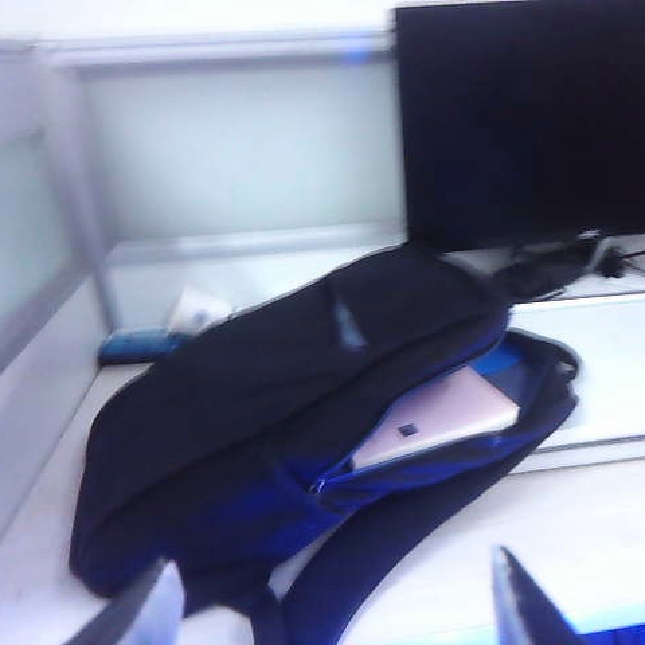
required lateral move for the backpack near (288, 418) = left
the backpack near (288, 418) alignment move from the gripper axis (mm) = 79 to the left and 226 down
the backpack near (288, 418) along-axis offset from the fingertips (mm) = 329
